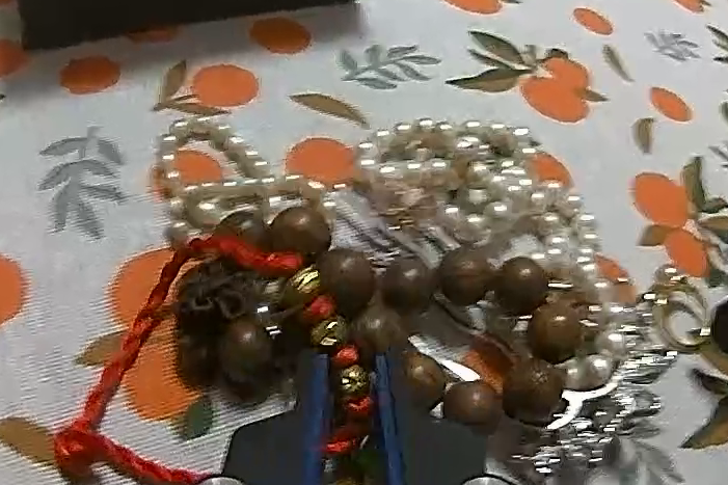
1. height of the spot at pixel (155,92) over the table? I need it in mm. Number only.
0
